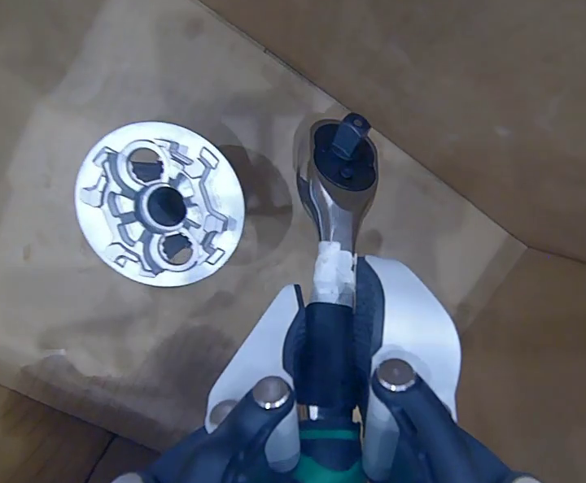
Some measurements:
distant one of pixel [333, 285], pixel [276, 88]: pixel [276, 88]
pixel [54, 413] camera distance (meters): 0.226
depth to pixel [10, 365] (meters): 0.223
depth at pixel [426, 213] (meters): 0.212
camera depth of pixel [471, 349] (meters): 0.213
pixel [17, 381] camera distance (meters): 0.225
